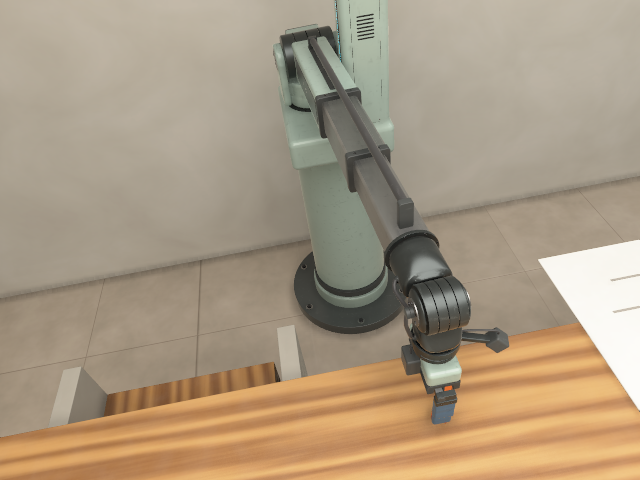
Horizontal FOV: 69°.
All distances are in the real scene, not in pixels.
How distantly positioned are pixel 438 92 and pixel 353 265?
727 mm

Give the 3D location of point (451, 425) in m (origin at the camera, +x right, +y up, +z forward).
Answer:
(0.215, -0.303, 0.764)

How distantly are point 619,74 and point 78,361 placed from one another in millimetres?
2401

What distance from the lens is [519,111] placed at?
1.87 meters

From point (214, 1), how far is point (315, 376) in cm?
117.5

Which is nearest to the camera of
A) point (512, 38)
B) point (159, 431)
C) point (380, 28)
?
point (159, 431)

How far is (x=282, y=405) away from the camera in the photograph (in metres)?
0.82

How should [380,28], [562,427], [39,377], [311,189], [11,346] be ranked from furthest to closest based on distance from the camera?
[11,346] → [39,377] → [311,189] → [380,28] → [562,427]

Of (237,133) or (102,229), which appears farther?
(102,229)

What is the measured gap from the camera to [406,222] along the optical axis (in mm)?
673

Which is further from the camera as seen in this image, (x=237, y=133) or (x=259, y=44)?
(x=237, y=133)

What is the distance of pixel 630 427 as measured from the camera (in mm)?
730

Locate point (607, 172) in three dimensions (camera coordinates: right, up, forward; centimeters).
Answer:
(133.7, 31.4, 217.5)

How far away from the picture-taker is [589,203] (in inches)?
84.05

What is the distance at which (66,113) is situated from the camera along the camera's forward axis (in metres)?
1.60

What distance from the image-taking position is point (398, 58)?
164.0 cm

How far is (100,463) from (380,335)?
115.2 centimetres

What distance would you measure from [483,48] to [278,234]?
111.5cm

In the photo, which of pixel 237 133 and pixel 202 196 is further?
pixel 202 196

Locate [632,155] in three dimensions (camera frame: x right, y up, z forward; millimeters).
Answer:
(1420, 384, 2125)

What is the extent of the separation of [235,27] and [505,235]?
1389mm

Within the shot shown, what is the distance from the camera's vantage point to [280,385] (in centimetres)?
85.0

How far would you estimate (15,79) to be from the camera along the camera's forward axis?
4.906 ft
